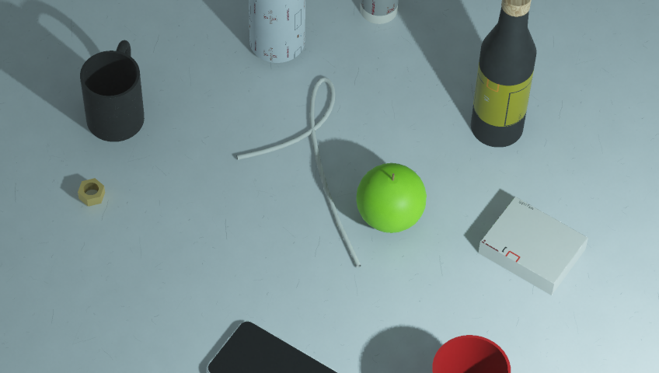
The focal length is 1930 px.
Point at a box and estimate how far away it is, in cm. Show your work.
Position in the image: (533, 245)
Edges: (494, 223), (571, 267)
Apparent size = √((571 − 494)² + (267 − 223)²) = 89 px
True size ≈ 9.6 cm
Depth = focal length × true size ÷ apparent size = 1930 × 9.6 ÷ 89 = 208.2 cm
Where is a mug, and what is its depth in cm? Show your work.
Position in the image: (113, 94)
Edges: (106, 51), (119, 141)
Apparent size = √((119 − 106)² + (141 − 51)²) = 91 px
True size ≈ 10.2 cm
Depth = focal length × true size ÷ apparent size = 1930 × 10.2 ÷ 91 = 216.3 cm
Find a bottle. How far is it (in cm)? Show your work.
Position in the image: (504, 78)
Edges: (477, 68), (532, 76)
Apparent size = √((532 − 477)² + (76 − 68)²) = 56 px
True size ≈ 5.9 cm
Depth = focal length × true size ÷ apparent size = 1930 × 5.9 ÷ 56 = 203.3 cm
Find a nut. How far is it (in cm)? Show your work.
Position in the image: (88, 186)
Edges: (78, 195), (104, 189)
Apparent size = √((104 − 78)² + (195 − 189)²) = 27 px
True size ≈ 2.9 cm
Depth = focal length × true size ÷ apparent size = 1930 × 2.9 ÷ 27 = 207.3 cm
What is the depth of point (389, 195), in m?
2.053
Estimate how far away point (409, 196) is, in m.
2.057
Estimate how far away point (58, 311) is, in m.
2.042
